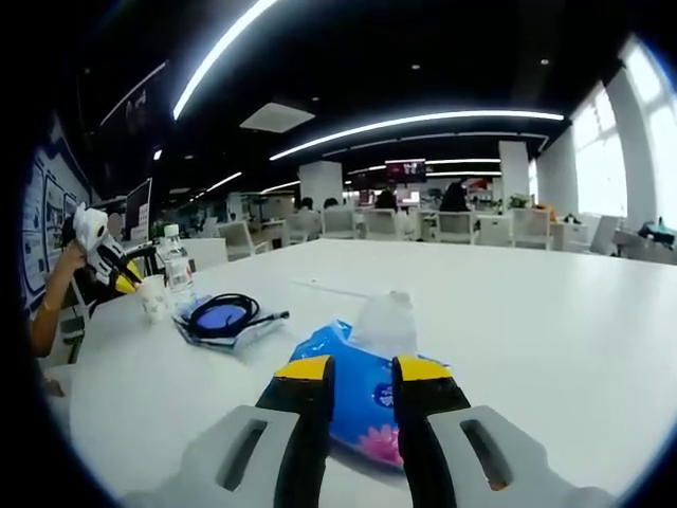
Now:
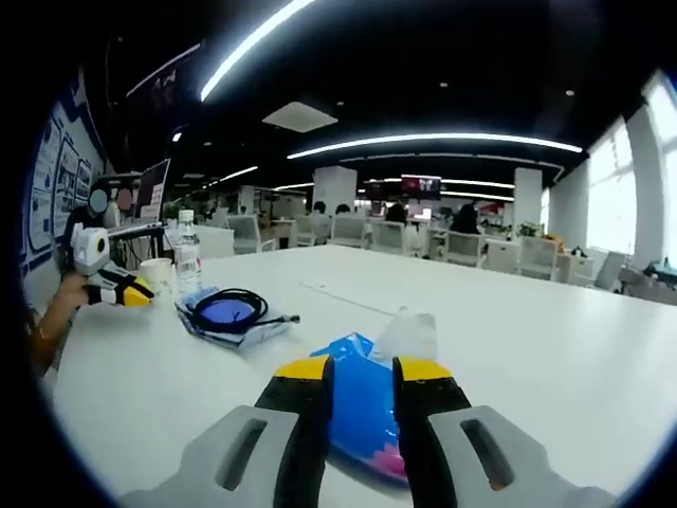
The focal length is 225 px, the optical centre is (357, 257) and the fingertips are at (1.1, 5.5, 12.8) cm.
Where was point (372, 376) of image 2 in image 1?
[349, 359]
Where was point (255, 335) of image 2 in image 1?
[248, 335]
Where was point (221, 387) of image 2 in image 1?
[218, 388]
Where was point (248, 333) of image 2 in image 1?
[240, 335]
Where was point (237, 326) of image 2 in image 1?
[230, 329]
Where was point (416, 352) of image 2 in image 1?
[394, 333]
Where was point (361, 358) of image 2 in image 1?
[342, 344]
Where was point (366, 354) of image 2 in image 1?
[345, 339]
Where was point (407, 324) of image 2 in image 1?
[383, 305]
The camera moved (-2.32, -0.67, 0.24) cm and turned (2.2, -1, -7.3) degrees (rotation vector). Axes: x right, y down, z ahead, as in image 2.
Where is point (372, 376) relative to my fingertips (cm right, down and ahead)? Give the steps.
Same point in image 1: (349, 359)
Lens distortion: too large to triangulate
Estimated depth ≈ 14.0 cm
Right of the camera ≈ 1.0 cm
Down from the camera ≈ 8.2 cm
Offset = (right, down, depth) - fingertips = (1.0, 8.2, 14.0) - (1.1, 5.5, 12.8) = (-0.1, 2.7, 1.2) cm
Between the fingers? no
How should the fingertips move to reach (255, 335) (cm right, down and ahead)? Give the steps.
Same point in image 1: (248, 335)
Lens distortion: too large to triangulate
Estimated depth ≈ 27.1 cm
Right of the camera ≈ -13.9 cm
Down from the camera ≈ 10.6 cm
Offset = (right, down, depth) - fingertips = (-13.9, 10.6, 27.1) - (1.1, 5.5, 12.8) = (-15.0, 5.1, 14.3) cm
Between the fingers? no
